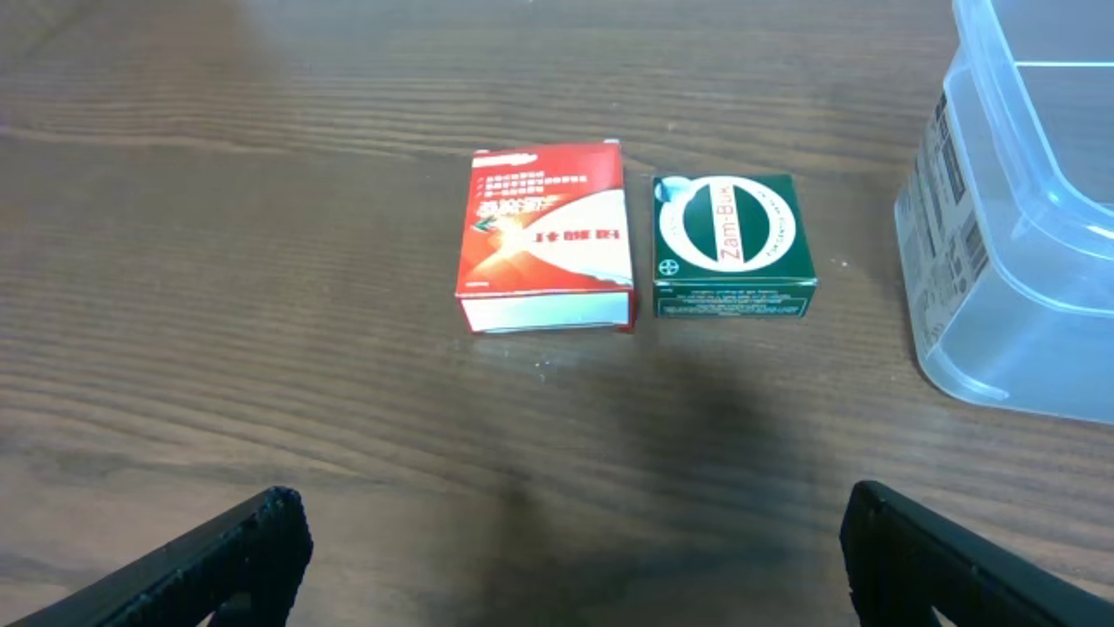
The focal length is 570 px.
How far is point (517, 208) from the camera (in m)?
0.248
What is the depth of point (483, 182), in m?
0.260
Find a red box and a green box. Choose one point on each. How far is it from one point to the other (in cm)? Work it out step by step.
Red box: at (547, 277), depth ≈ 22.7 cm
Green box: at (733, 260), depth ≈ 22.6 cm
Gap across the image ≈ 7.5 cm
Depth gap = 22.7 − 22.6 = 0.1 cm
Straight-line distance = √(gap across the image² + depth gap²) = √(7.5² + 0.1²) = 7.5 cm
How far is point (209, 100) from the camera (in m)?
0.383
